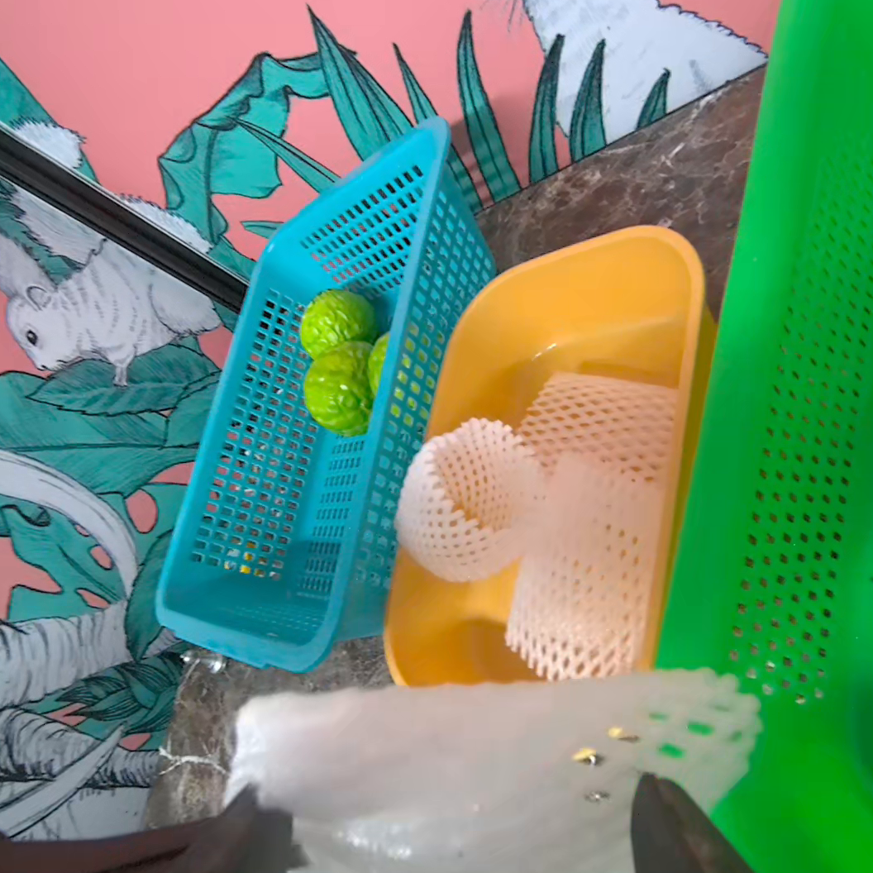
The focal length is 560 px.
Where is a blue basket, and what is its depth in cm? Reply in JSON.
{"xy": [284, 541], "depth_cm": 52.5}
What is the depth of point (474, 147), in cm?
47.4
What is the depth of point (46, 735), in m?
0.576
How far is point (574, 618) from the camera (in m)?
0.257
